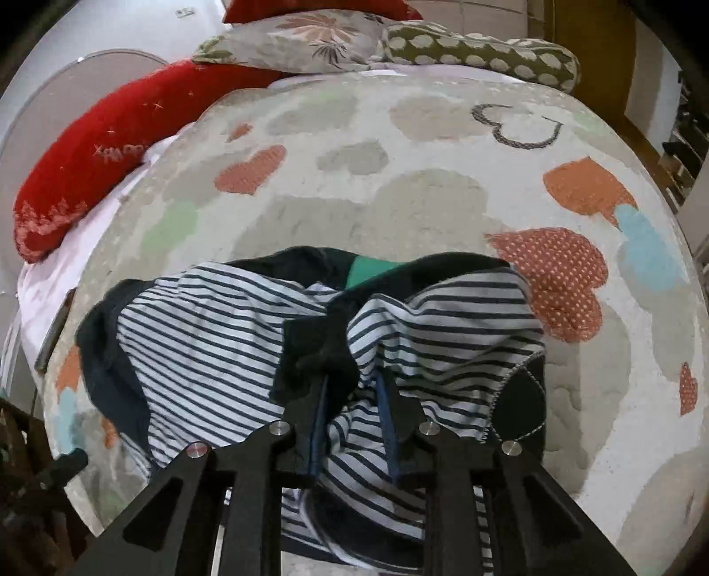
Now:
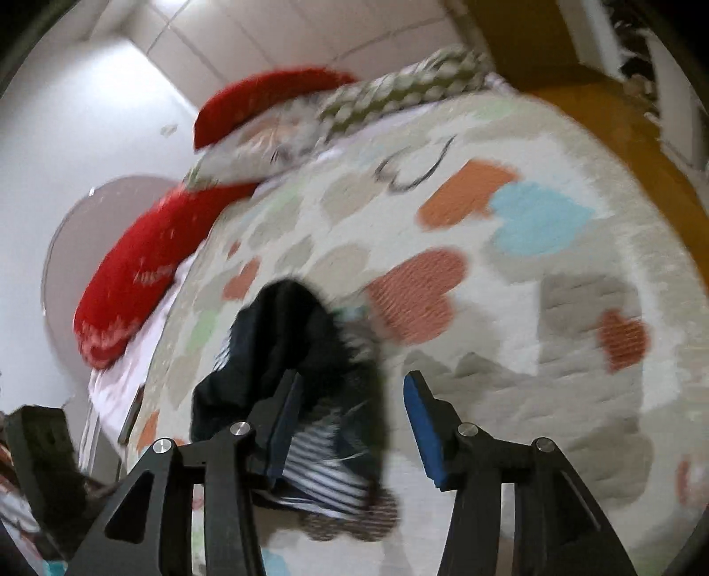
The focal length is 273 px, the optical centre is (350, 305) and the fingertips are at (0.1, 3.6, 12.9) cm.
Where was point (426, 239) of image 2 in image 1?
[559, 215]
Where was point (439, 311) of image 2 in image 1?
[590, 307]
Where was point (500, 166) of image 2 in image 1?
[616, 181]
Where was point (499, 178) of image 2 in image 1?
[618, 193]
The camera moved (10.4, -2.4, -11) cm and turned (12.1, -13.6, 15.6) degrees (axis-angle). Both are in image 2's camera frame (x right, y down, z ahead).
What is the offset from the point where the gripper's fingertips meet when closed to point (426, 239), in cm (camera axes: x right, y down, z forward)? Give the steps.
Match in image 1: (559, 215)
Lens distortion: too large to triangulate
Depth: about 24.2 cm
Right of the camera: about 7.1 cm
Down from the camera: about -6.1 cm
From the fingertips = (right, down, depth) - fingertips = (7.1, -6.1, 24.2) - (0.1, 3.6, 12.9) = (7.0, -9.7, 11.3) cm
Between the fingers? no
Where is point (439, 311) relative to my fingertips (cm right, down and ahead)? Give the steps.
Match in image 1: (590, 307)
Lens distortion: too large to triangulate
Depth: about 19.5 cm
Right of the camera: about 6.6 cm
Down from the camera: about 0.4 cm
From the fingertips = (right, down, depth) - fingertips = (6.6, 0.4, 19.5) - (0.1, 3.6, 12.9) = (6.5, -3.2, 6.6) cm
Between the fingers? no
